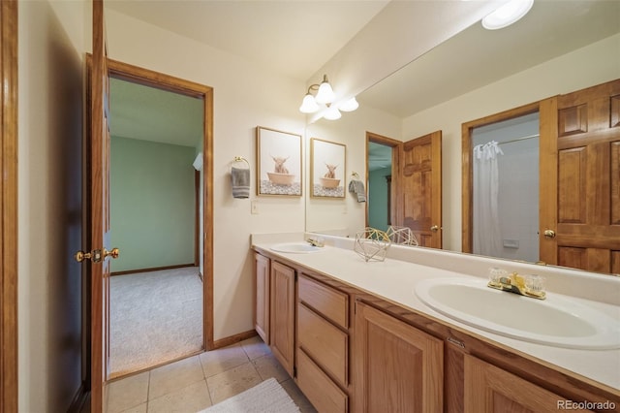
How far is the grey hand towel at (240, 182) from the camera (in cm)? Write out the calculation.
Endpoints: (240, 167), (239, 198)
Physical span ≈ 25.9 cm
Span in pixels = √((240 − 239)² + (198 − 167)²) = 31 px
Focal length ≈ 220 px
Distance from the camera = focal length × physical span ÷ span in pixels = 220 × 25.9 ÷ 31 = 183.8 cm
